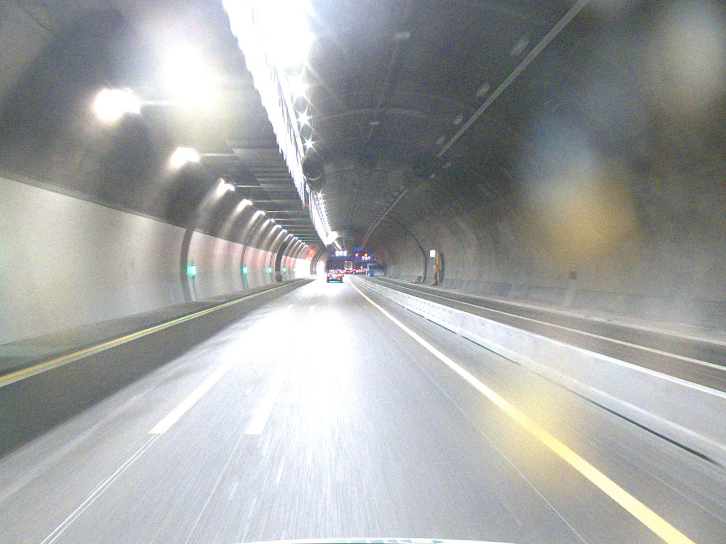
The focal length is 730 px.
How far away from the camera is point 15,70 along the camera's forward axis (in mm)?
11852

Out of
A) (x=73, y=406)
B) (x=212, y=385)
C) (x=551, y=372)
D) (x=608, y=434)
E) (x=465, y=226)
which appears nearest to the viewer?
(x=608, y=434)

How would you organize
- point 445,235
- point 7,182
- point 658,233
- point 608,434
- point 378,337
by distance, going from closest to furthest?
point 608,434 < point 7,182 < point 378,337 < point 658,233 < point 445,235

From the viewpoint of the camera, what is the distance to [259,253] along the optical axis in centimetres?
6124

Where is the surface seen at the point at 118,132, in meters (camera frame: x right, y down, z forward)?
(-5.84, -3.18, 17.34)

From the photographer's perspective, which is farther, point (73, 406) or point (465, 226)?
point (465, 226)

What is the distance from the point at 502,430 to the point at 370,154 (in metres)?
35.7

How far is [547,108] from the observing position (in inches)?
961

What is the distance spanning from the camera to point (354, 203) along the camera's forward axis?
7341 cm

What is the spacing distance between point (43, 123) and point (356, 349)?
727 centimetres

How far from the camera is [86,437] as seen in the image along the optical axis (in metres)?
6.70

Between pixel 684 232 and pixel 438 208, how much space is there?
34.8 metres

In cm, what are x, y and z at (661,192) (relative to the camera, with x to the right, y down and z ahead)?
(908, -231, 2251)

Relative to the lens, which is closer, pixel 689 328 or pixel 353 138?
pixel 689 328

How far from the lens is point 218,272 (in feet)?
133

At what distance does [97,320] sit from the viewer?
751 inches

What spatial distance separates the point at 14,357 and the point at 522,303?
26511mm

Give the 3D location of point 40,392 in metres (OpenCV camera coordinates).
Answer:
(-4.02, 1.43, 9.06)

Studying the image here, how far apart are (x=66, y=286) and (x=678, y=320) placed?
669 inches

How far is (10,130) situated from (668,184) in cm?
1768

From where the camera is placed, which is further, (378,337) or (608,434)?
(378,337)

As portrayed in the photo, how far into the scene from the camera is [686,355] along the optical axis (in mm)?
14287

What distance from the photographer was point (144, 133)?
62.2 feet
